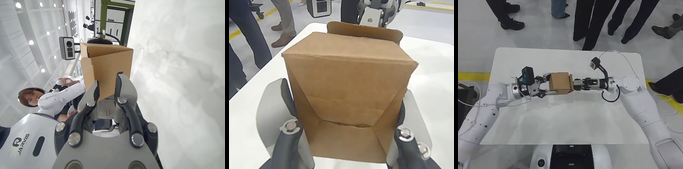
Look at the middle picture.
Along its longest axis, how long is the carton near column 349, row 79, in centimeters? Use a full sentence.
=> The estimate for the length of the carton near column 349, row 79 is 10.4 centimeters.
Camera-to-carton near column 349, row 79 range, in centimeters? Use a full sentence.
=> The range from the camera to the carton near column 349, row 79 is 9.0 centimeters.
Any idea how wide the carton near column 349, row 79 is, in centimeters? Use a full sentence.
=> For the carton near column 349, row 79, the width is 6.6 centimeters.
